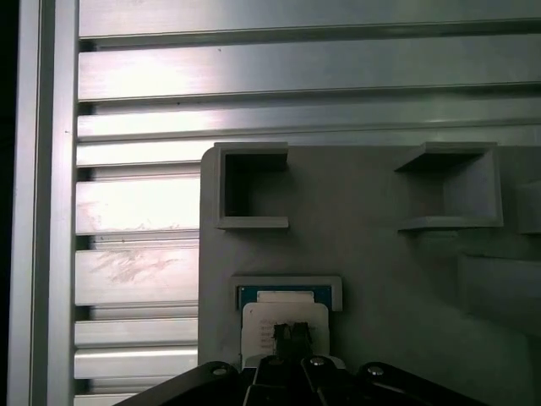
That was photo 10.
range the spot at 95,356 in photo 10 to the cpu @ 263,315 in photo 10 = 0.101 meters
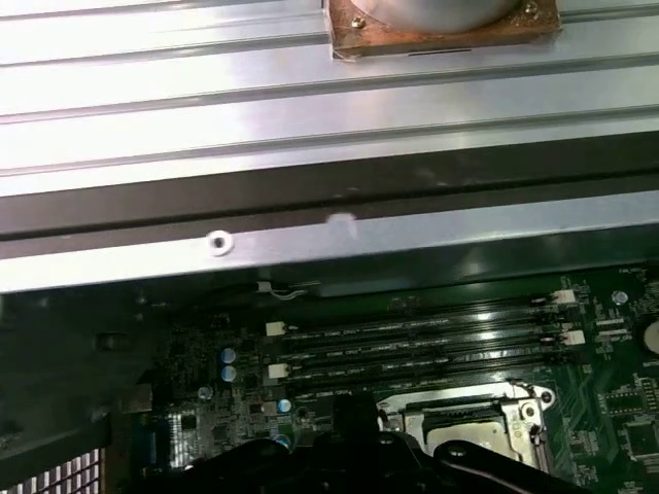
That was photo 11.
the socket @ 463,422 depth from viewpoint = 0.204 meters
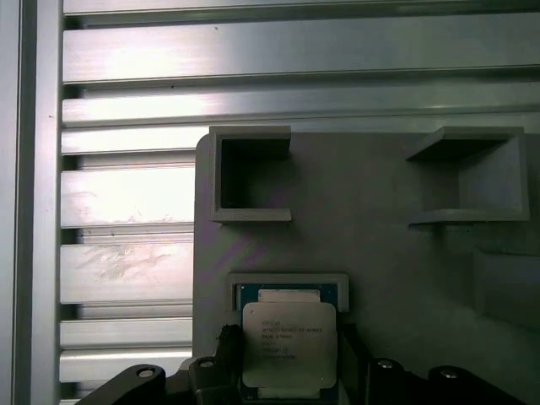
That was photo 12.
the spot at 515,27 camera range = 0.182 meters
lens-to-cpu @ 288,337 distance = 0.150 meters
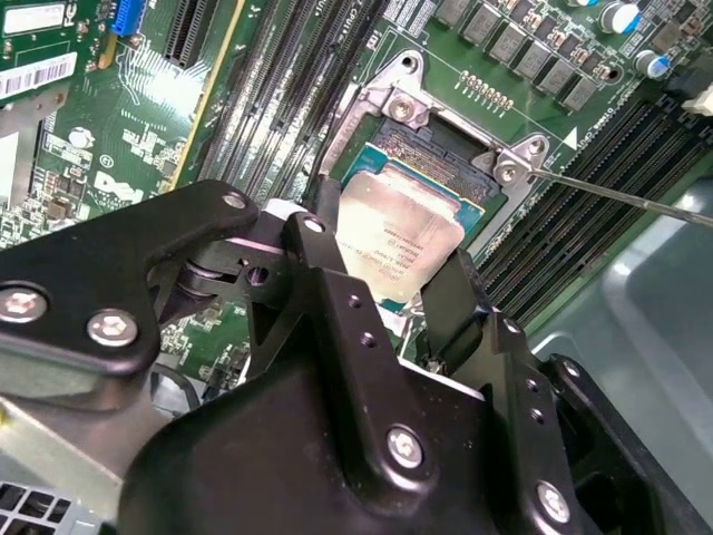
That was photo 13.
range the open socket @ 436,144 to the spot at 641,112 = 0.072 meters
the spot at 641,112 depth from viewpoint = 0.154 meters
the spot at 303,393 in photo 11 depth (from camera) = 0.213 meters
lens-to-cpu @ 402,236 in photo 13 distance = 0.150 meters
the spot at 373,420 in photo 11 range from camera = 0.122 meters
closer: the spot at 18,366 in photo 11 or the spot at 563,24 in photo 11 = the spot at 18,366 in photo 11
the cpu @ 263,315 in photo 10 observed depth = 0.165 meters
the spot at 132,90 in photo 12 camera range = 0.185 meters
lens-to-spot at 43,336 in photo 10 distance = 0.187 meters
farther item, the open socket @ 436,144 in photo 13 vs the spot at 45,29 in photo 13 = the open socket @ 436,144 in photo 13
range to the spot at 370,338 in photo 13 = 0.082 meters
